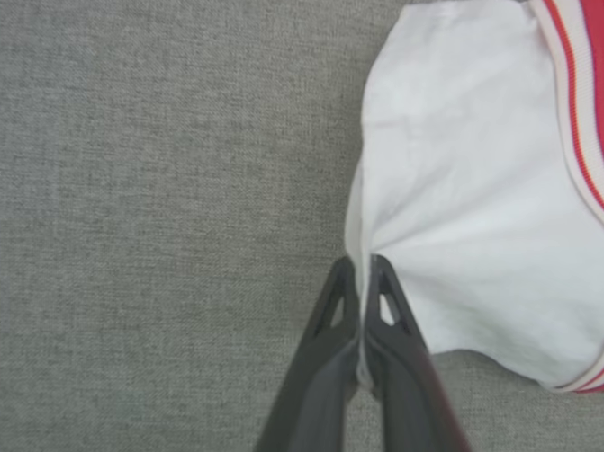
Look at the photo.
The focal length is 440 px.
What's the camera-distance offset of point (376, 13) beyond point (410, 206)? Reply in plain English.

Point (376, 13) sits 3.2 cm further back.

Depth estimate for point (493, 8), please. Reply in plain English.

It's about 15.5 cm away.

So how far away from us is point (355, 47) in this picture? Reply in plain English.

That's 16.5 cm.

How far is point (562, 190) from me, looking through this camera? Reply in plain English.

Roughly 14.9 cm.

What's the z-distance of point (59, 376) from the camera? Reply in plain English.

The depth is 14.5 cm.

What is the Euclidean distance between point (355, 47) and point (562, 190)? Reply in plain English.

That's roughly 9.3 cm.

